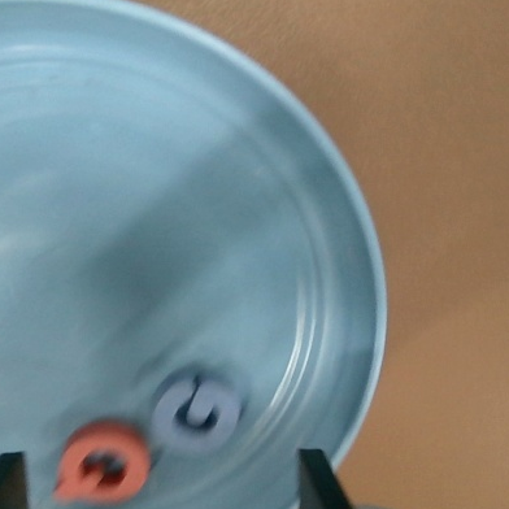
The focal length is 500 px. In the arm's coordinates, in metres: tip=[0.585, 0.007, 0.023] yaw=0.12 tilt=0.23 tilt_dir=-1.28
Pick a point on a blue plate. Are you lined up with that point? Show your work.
Blue plate: pixel (37, 199)
Going straight down, the gripper lands at: (162, 424)
Gap right in the picture ~ -0.036 m
Gap up in the picture ~ 0.083 m
Picture right, in the arm's axes = (cos(yaw), sin(yaw)) = (cos(0.12), sin(0.12)) = (0.993, 0.120)
Picture up, in the arm's axes = (-sin(yaw), cos(yaw)) = (-0.120, 0.993)
Move = gap right * picture right + gap up * picture up = -0.036 * (0.993, 0.120) + 0.083 * (-0.120, 0.993) = (-0.046, 0.078) m
New position = tip + move = (0.585, 0.007) + (-0.046, 0.078) = (0.539, 0.085) m
Length of the move = sqrt((-0.046)**2 + 0.078**2) = 0.091 m
Lined up (within 0.02 m)? 0.091 >= 0.02, so no
